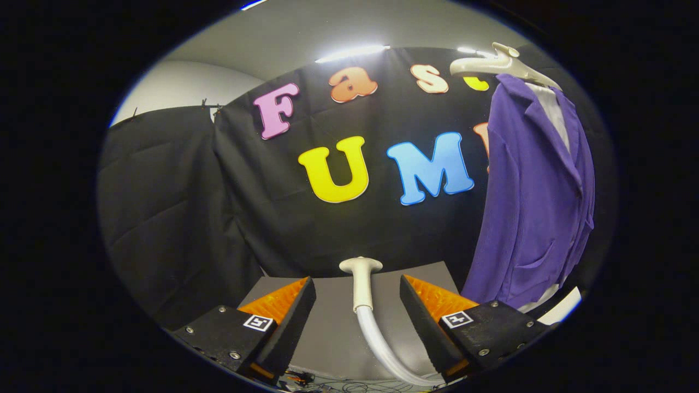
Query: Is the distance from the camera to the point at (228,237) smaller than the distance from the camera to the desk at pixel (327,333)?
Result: No.
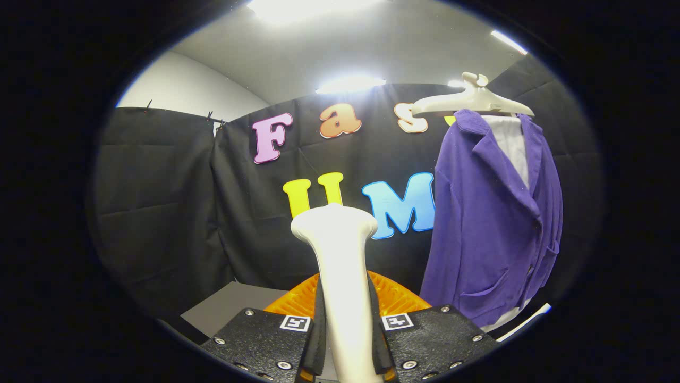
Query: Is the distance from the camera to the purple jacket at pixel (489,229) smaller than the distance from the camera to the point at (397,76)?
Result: Yes.
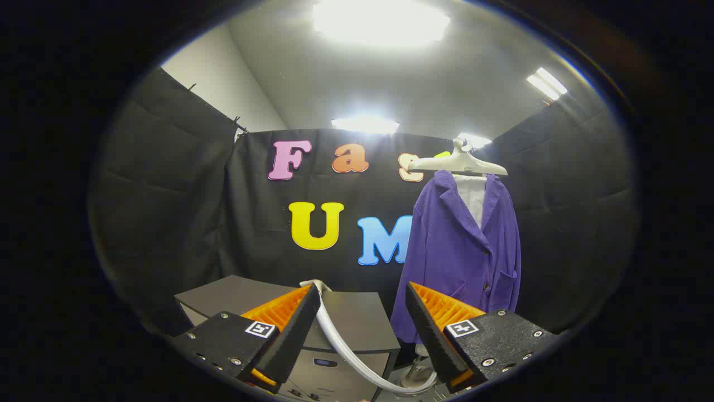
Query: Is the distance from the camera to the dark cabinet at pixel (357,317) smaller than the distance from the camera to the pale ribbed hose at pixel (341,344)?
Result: No.
